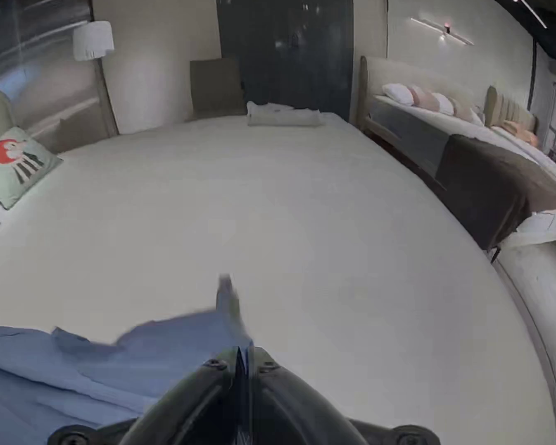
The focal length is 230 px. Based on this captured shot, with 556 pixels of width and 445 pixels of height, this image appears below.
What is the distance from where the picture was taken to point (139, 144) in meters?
0.84

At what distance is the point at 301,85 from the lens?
7.976ft

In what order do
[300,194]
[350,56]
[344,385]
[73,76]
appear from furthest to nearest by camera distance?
[350,56]
[73,76]
[300,194]
[344,385]

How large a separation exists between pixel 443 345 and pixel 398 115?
7.223ft

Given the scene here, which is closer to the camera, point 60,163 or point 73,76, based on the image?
point 60,163

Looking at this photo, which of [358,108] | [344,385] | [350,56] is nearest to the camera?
[344,385]

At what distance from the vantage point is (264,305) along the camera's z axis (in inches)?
11.25

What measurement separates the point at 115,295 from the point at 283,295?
0.25m

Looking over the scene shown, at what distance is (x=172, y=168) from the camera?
0.61 metres

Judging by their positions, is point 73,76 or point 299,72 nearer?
point 73,76

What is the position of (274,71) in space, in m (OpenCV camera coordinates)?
(0.012, -1.680, 2.293)

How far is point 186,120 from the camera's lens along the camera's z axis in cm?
241.2

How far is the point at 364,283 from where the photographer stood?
319mm

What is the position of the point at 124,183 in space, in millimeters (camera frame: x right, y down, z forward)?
(-429, -123, 565)

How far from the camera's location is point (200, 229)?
0.40 metres

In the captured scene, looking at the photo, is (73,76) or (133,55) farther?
(133,55)

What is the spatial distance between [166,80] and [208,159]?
2236 millimetres

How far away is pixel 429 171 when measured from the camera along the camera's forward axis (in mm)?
1531

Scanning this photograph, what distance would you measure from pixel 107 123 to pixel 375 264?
9.484 feet

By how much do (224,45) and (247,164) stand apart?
90.28 inches

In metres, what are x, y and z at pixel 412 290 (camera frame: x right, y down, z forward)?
(0.204, 0.095, 0.309)

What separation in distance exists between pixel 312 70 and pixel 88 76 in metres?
2.43

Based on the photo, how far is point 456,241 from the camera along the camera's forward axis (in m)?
0.40
